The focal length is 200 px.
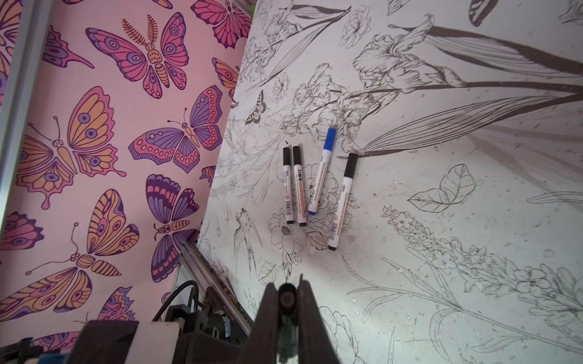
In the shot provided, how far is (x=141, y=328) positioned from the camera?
0.111 meters

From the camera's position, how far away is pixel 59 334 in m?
0.511

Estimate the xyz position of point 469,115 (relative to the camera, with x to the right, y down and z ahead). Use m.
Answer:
(0.202, -0.063, 0.225)

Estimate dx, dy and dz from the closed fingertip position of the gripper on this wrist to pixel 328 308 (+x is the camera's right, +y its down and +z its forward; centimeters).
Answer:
(6.3, 13.1, 20.7)

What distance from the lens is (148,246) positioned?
1.971 feet

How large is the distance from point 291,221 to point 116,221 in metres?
0.483

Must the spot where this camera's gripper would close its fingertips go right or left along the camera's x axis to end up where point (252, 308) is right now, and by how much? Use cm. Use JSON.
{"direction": "left", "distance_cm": 6.6}

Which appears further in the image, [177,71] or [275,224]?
[177,71]

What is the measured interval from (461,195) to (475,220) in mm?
26

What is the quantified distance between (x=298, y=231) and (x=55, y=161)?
53.7 centimetres

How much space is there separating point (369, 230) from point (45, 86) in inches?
25.72

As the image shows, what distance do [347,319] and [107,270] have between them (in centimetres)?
62.2

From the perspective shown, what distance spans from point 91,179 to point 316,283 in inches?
21.81

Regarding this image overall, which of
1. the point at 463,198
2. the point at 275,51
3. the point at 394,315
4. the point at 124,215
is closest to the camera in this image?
the point at 463,198

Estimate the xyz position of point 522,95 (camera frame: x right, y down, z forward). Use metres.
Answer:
(0.230, -0.074, 0.200)

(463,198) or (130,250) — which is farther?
(130,250)

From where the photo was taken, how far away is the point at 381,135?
0.287 meters

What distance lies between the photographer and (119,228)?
0.543 meters

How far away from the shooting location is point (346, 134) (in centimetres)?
32.5

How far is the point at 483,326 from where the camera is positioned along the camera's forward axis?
194mm

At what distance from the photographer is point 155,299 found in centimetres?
65.1

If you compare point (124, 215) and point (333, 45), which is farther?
point (124, 215)

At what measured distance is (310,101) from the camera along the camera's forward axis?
388 mm

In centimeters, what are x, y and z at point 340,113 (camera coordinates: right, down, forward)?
(9.0, -9.8, 33.9)

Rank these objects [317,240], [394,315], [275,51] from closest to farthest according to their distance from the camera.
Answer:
[394,315] → [317,240] → [275,51]

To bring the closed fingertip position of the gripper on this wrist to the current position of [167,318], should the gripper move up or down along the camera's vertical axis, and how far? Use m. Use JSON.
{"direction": "down", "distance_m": 0.067}

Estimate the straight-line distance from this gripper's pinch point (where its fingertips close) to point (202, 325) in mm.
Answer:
165
